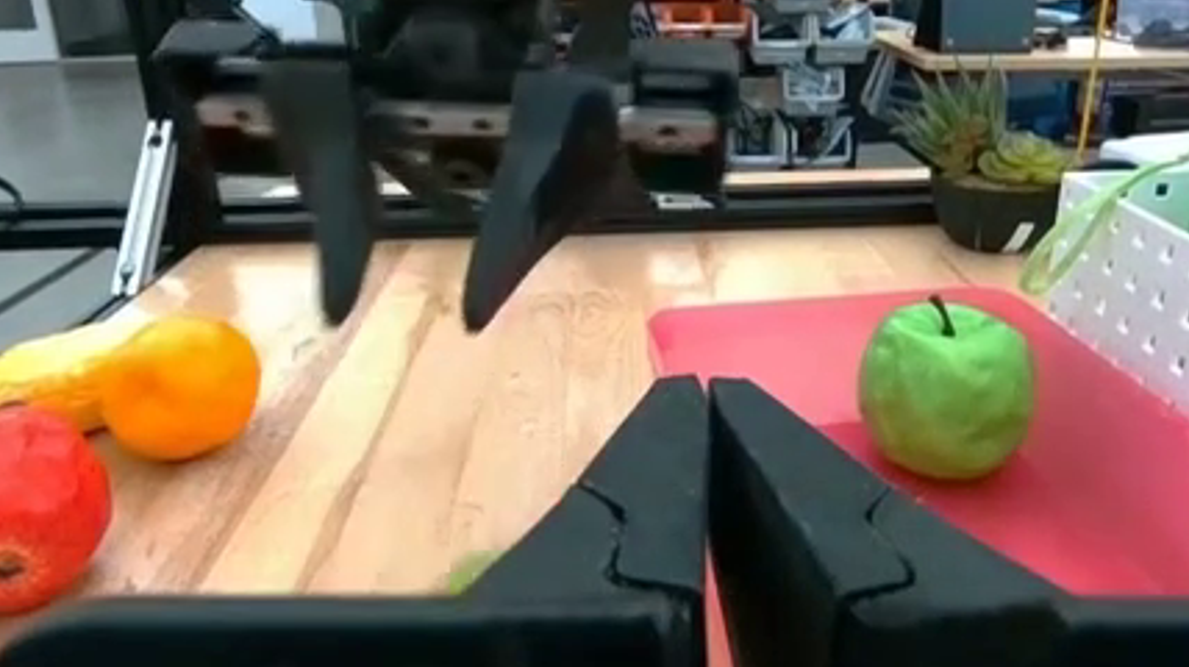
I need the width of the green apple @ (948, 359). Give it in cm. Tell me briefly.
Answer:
It's about 7.2 centimeters across.
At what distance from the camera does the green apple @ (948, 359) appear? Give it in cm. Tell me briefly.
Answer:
Around 38.4 centimeters.
